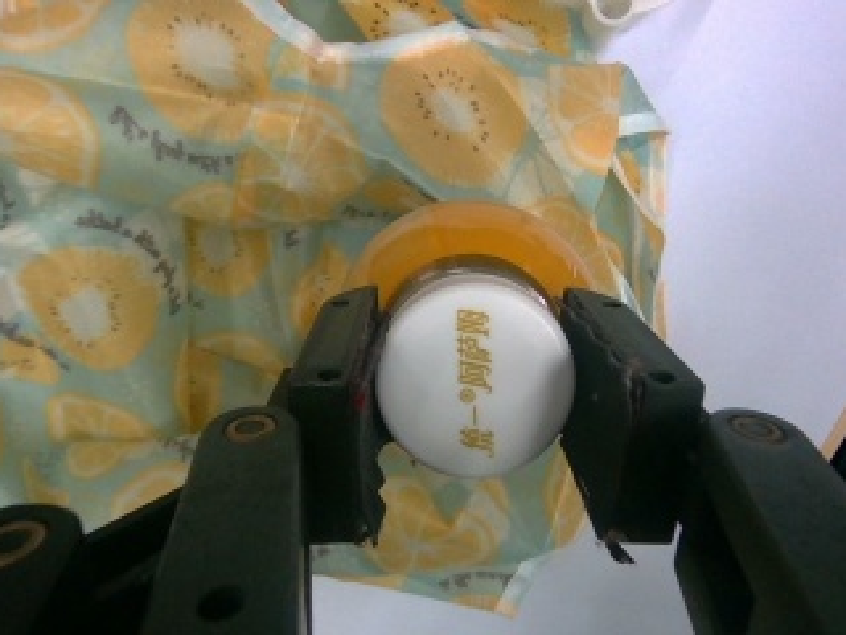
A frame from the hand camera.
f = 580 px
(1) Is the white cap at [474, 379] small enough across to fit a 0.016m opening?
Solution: Nope.
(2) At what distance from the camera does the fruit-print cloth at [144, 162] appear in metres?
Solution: 0.174m.
